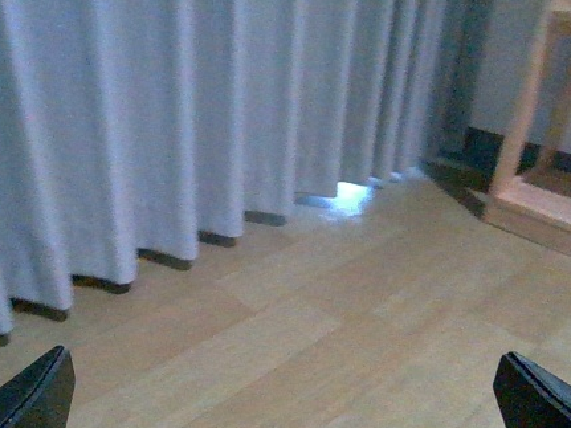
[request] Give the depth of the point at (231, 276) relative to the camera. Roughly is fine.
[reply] approx. 1.05 m
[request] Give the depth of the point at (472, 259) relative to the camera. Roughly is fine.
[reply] approx. 1.20 m
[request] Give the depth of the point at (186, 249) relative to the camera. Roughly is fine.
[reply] approx. 1.03 m
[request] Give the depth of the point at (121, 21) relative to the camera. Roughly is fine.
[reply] approx. 0.83 m
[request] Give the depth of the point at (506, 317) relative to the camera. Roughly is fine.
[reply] approx. 1.00 m
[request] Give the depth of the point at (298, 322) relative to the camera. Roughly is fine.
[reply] approx. 0.93 m
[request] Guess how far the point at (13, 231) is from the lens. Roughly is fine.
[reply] approx. 0.80 m
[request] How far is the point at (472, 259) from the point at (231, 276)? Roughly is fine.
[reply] approx. 0.54 m
